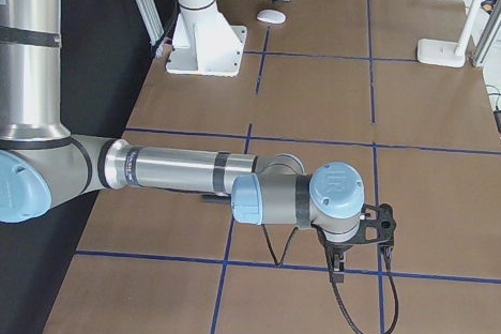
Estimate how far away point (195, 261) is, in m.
1.026
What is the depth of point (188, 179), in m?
0.710
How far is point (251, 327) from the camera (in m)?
0.934
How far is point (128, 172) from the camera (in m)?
0.716
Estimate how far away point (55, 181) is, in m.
0.604
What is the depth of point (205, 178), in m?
0.706
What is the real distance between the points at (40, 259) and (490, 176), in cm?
128.3
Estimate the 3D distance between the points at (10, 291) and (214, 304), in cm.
48.9
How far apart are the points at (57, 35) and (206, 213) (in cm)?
62.3
